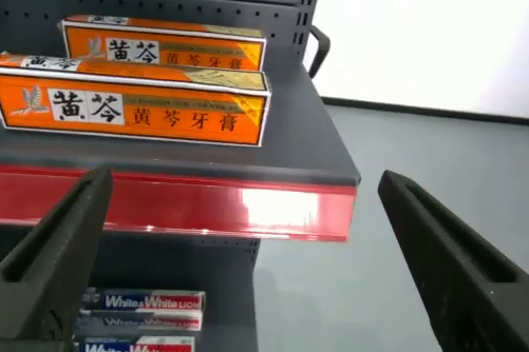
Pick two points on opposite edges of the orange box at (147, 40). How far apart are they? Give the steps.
Real size ≈ 19.2 cm
Endpoints: (64, 35), (264, 49)
Size in pixels = √((264 - 64)² + (49 - 35)²) = 200 px
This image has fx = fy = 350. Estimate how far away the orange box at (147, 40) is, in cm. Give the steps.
Distance from the camera = focal length × real size / size in pixels = 350 × 19.2 / 200 = 33.6 cm
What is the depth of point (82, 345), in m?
0.500
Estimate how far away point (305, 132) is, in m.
0.282
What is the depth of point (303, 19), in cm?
43.8
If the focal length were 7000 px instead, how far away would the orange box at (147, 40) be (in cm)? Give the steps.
Distance from the camera = focal length × real size / size in pixels = 7000 × 19.2 / 200 = 672.0 cm
